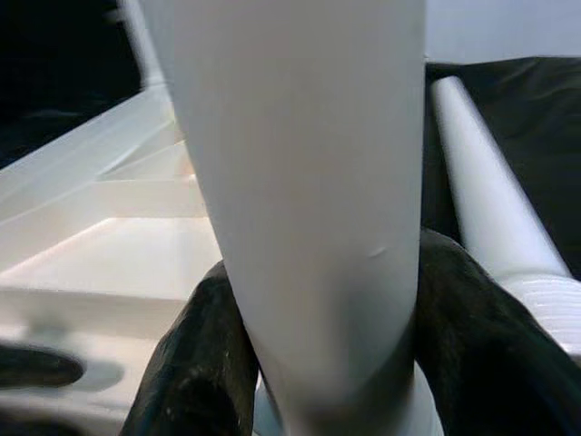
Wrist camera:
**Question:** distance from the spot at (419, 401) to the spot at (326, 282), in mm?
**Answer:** ~41 mm

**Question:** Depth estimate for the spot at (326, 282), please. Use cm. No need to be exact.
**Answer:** It's about 6 cm away.

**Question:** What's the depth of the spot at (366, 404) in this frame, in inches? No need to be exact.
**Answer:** Roughly 3 in from the viewpoint.

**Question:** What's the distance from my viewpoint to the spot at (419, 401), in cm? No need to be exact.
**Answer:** About 8 cm from the camera.

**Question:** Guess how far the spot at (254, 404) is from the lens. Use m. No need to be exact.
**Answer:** Somewhere near 0.07 m.

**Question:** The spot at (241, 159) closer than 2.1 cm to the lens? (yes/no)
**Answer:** no

